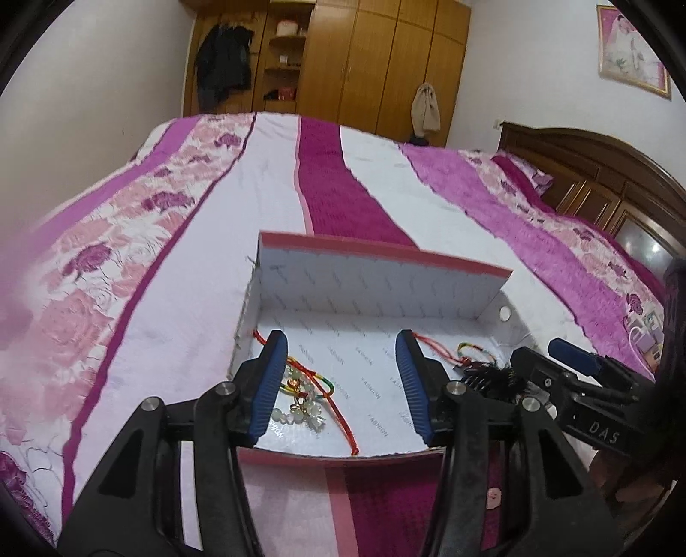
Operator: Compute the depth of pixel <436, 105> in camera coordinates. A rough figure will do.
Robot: About 2.09 m
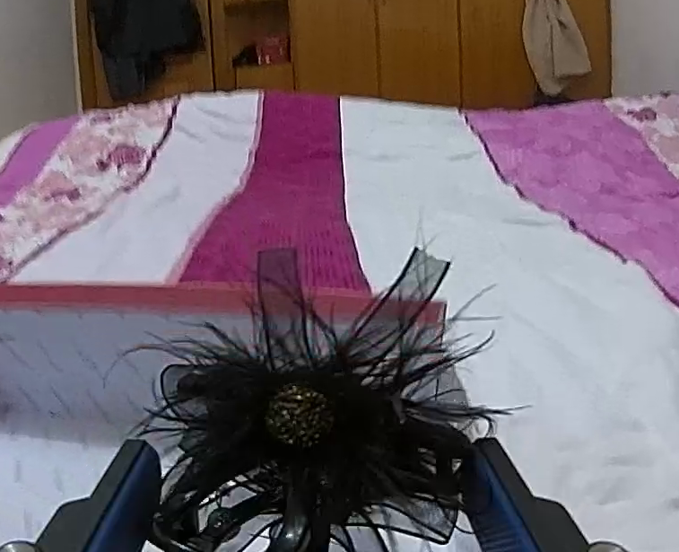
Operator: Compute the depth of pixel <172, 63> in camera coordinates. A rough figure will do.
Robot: About 2.86 m
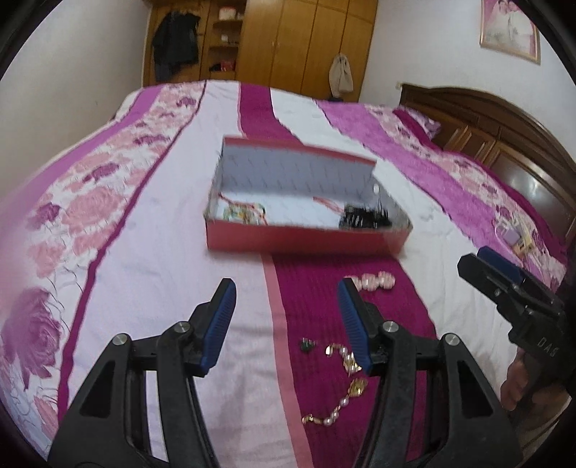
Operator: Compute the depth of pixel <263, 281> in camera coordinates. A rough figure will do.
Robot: About 0.22 m
